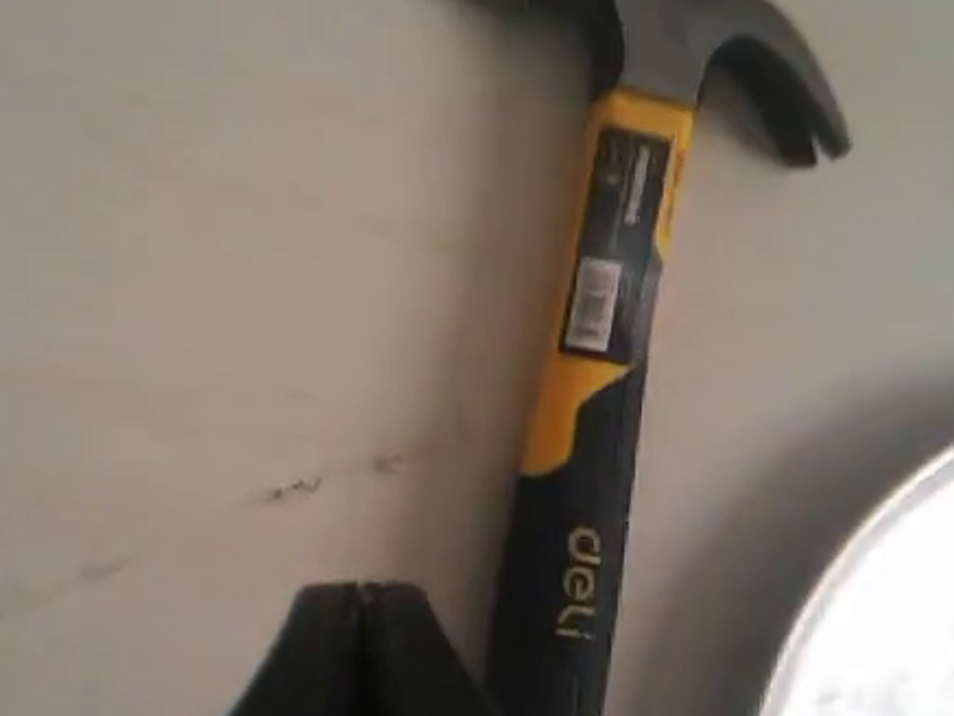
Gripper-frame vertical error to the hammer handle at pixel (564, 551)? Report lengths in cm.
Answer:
down 5.7
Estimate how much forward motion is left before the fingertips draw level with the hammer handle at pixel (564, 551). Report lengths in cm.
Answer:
12.4
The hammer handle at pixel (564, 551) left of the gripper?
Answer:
No
